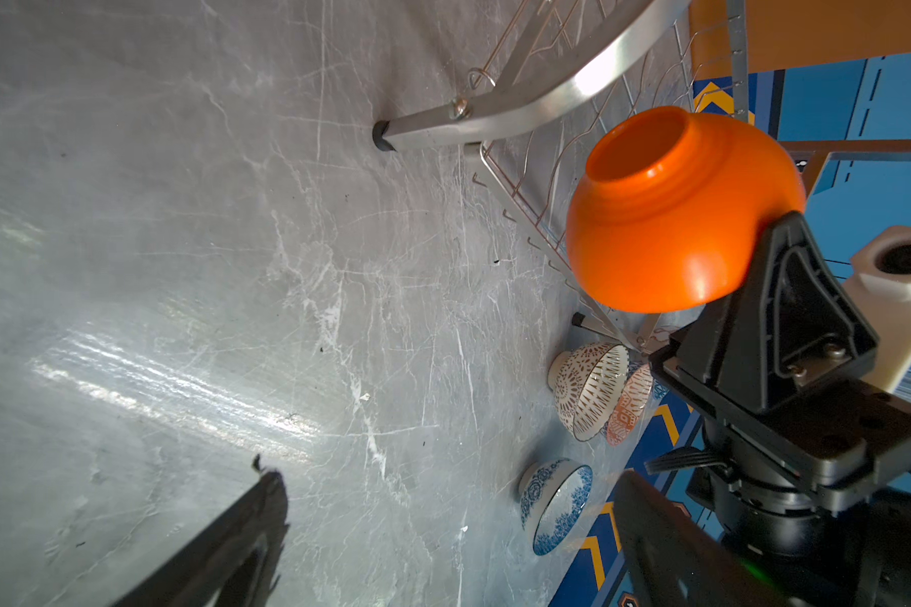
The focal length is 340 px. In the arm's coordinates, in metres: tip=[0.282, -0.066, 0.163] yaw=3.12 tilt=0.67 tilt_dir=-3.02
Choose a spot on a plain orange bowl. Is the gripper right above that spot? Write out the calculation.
Plain orange bowl: at (678, 220)
Spot straight below the gripper: (291, 309)
Gap right in the image: about 0.129 m
Gap up in the image: about 0.057 m
Image right, in the arm's axes = (cos(yaw), sin(yaw)) = (cos(3.12), sin(3.12)) = (-1.000, 0.022)
Image up, in the arm's axes = (-sin(yaw), cos(yaw)) = (-0.022, -1.000)
Move = gap right * image right + gap up * image up = 0.129 * (-1.000, 0.022) + 0.057 * (-0.022, -1.000) = (-0.130, -0.054) m
Target = tip + move = (0.282, -0.066) + (-0.130, -0.054) = (0.152, -0.120) m
Length of the move = sqrt((-0.130)^2 + (-0.054)^2) = 0.141 m
Lined up (within 0.02 m)? 0.141 >= 0.02, so no
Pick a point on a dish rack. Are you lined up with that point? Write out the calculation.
Dish rack: at (531, 105)
Spot straight below the gripper: (291, 309)
Gap right in the image: about 0.071 m
Gap up in the image: about 0.099 m
Image right, in the arm's axes = (cos(yaw), sin(yaw)) = (cos(3.12), sin(3.12)) = (-1.000, 0.022)
Image up, in the arm's axes = (-sin(yaw), cos(yaw)) = (-0.022, -1.000)
Move = gap right * image right + gap up * image up = 0.071 * (-1.000, 0.022) + 0.099 * (-0.022, -1.000) = (-0.073, -0.097) m
Target = tip + move = (0.282, -0.066) + (-0.073, -0.097) = (0.209, -0.163) m
Length of the move = sqrt((-0.073)^2 + (-0.097)^2) = 0.121 m
Lined up (within 0.02 m)? 0.121 >= 0.02, so no
